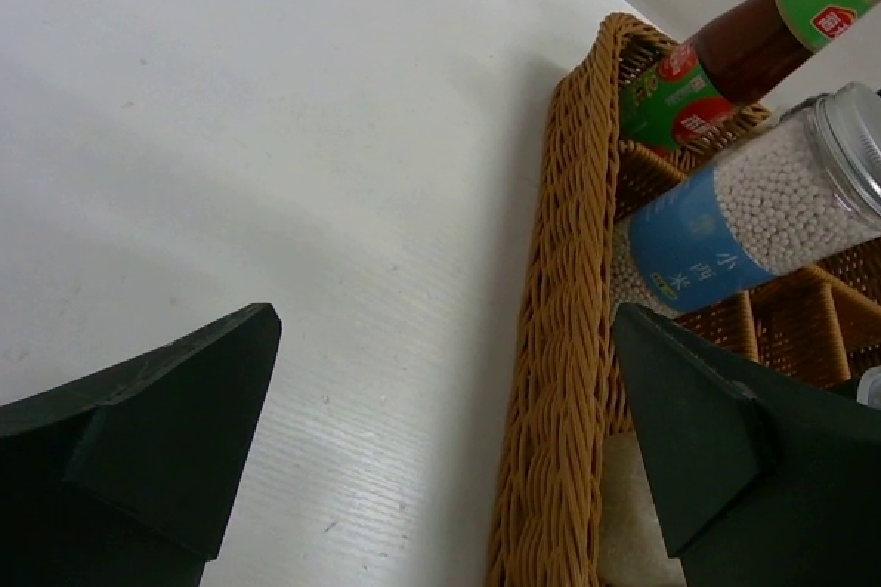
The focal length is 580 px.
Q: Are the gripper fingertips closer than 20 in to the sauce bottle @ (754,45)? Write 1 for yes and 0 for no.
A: 1
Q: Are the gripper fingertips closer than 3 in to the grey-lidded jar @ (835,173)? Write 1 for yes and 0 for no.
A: 0
